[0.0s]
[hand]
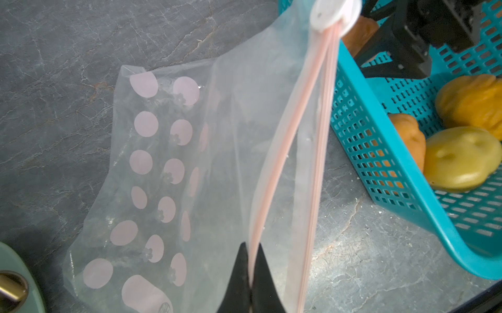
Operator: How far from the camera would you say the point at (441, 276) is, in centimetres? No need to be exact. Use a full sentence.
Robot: The distance from the camera to the point at (441, 276) comes out to 22 cm.
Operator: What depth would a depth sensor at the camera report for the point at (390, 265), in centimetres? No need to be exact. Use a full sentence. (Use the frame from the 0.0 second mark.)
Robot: The estimated depth of the point at (390, 265) from the camera is 22 cm.
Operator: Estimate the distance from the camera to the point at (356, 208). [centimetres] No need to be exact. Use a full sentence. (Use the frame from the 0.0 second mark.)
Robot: The estimated depth of the point at (356, 208) from the camera is 23 cm.
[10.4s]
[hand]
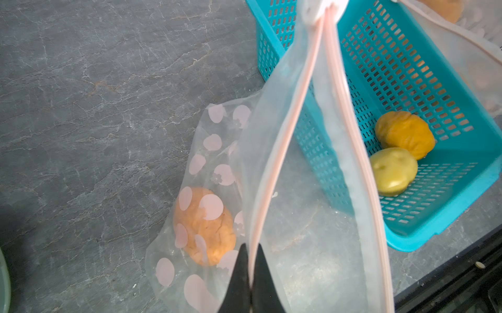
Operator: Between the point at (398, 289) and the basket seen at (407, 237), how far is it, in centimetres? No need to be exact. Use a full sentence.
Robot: The 3D distance between the basket seen at (407, 237) and the point at (398, 289) comes to 16 cm.
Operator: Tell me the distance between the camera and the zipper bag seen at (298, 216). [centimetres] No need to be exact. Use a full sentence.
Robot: From where the picture was taken, the zipper bag seen at (298, 216) is about 26 cm away.
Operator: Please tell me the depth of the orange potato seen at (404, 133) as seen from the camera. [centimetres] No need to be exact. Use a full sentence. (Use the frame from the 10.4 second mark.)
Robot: The orange potato seen at (404, 133) appears at a camera distance of 28 cm.
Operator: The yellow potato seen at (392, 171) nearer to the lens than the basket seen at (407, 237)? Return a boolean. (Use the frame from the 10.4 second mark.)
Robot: False
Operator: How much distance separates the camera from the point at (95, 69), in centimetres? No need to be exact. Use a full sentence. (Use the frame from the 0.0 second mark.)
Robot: The point at (95, 69) has a depth from the camera of 24 cm.
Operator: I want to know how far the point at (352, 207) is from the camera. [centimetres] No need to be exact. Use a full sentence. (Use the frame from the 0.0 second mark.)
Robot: Measured from the camera, the point at (352, 207) is 23 cm away.
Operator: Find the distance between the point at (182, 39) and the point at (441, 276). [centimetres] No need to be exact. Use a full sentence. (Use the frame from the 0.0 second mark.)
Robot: Measured in 3D, the distance from the point at (182, 39) to the point at (441, 276) is 46 cm.
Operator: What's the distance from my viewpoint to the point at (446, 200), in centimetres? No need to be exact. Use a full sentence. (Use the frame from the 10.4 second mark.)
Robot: Measured from the camera, the point at (446, 200) is 20 cm away.
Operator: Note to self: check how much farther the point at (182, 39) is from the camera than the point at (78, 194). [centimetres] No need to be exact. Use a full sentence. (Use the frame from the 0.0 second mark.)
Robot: From the viewpoint, the point at (182, 39) is farther than the point at (78, 194) by approximately 4 cm.
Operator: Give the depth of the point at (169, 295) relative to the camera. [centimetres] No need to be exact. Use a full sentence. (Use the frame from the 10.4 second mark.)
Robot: The depth at the point at (169, 295) is 21 cm.
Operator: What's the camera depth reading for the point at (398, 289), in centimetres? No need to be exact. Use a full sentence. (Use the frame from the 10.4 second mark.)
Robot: In camera coordinates, the point at (398, 289) has a depth of 26 cm.
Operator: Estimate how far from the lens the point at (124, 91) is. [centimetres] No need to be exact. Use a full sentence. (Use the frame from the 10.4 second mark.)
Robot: From where the picture was taken, the point at (124, 91) is about 27 cm away.
